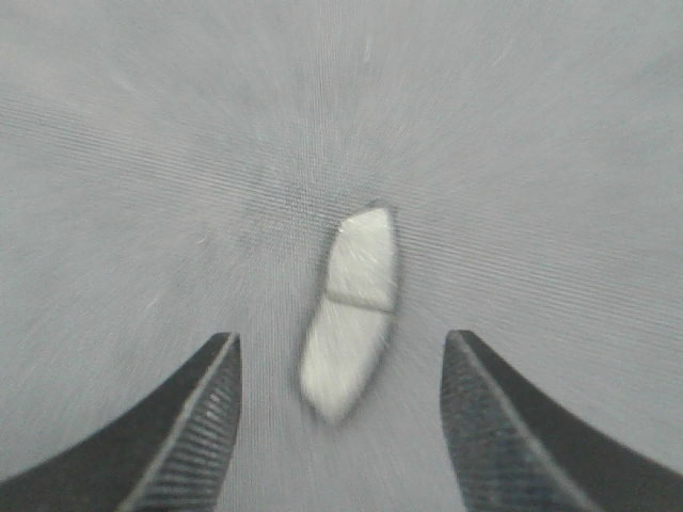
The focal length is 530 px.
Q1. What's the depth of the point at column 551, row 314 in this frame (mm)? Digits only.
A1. 265

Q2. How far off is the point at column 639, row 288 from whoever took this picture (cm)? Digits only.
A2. 26.4

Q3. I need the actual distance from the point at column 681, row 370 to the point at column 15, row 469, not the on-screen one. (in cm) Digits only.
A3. 33.1

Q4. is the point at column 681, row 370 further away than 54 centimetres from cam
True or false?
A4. False.

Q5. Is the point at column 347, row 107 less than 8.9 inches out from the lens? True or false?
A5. False.

